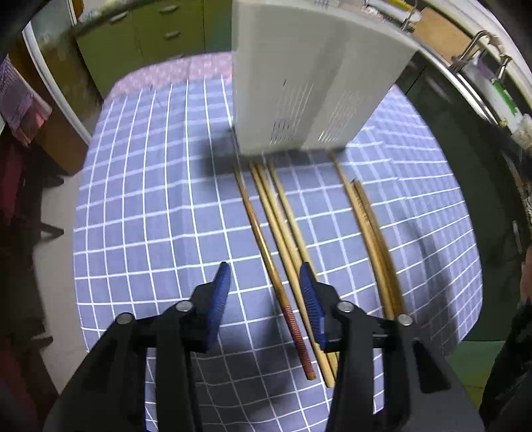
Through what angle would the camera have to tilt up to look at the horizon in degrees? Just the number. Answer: 70
